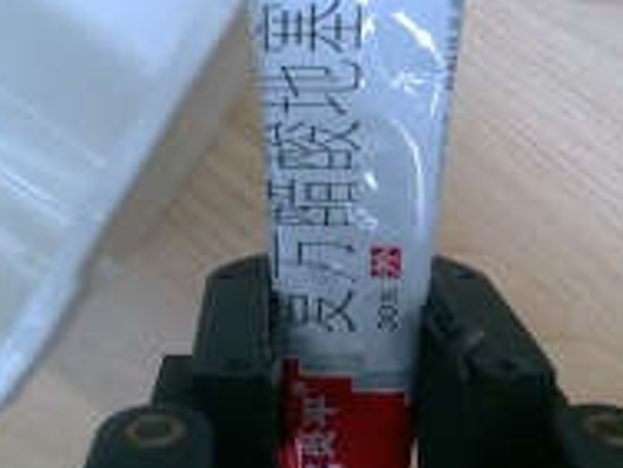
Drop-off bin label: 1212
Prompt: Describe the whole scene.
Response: A black two-fingered gripper holds a white and red tube printed with Chinese characters. Below it is a light wood-grain surface. A white, shiny tray-like object sits at the upper left.

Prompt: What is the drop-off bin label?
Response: 1212

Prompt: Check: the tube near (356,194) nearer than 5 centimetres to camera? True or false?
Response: false

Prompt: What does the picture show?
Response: A black gripper is holding a white and red tube with Chinese writing above a light wood-grain surface.

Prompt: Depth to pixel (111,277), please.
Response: 26.9 centimetres

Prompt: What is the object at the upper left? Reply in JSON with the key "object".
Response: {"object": "white tray-like container"}

